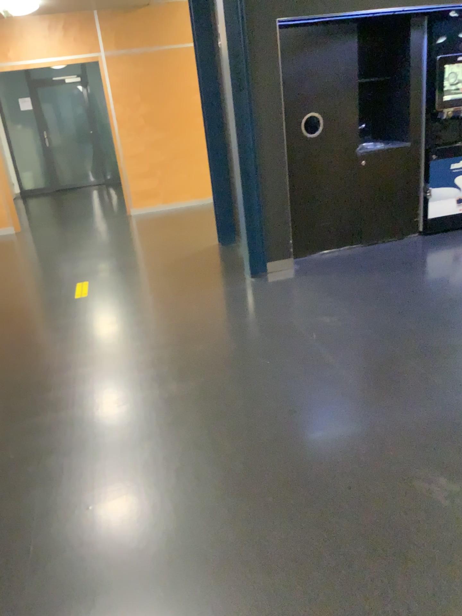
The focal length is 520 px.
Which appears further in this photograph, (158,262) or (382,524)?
(158,262)

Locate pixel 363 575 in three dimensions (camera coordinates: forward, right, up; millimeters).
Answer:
(1597, 413, -848)

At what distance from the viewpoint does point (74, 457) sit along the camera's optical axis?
2303 mm

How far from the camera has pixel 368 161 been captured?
4.48 meters

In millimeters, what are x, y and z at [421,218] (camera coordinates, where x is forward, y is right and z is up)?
(4695, 1741, 749)

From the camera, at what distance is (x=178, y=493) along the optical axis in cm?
202

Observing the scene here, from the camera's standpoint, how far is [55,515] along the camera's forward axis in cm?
198

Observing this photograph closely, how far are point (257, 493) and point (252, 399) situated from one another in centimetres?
66

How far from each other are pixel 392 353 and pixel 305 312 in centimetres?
79

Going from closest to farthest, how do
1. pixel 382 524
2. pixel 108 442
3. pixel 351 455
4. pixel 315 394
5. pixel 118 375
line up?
pixel 382 524 < pixel 351 455 < pixel 108 442 < pixel 315 394 < pixel 118 375

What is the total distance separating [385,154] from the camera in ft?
14.8

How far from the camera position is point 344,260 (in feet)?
14.5

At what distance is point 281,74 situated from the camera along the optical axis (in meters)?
3.93

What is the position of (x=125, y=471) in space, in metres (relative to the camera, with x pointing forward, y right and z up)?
(2.17, -0.44, -0.72)

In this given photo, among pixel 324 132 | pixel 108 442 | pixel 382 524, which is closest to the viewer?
pixel 382 524

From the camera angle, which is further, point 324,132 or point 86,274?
point 86,274

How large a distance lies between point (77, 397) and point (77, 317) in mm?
1186

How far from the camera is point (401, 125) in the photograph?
4535mm

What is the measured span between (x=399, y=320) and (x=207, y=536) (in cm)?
192

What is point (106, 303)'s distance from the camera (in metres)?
4.07

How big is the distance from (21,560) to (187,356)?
4.89 feet

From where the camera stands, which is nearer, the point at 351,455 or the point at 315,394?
the point at 351,455

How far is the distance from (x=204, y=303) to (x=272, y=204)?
1005 mm
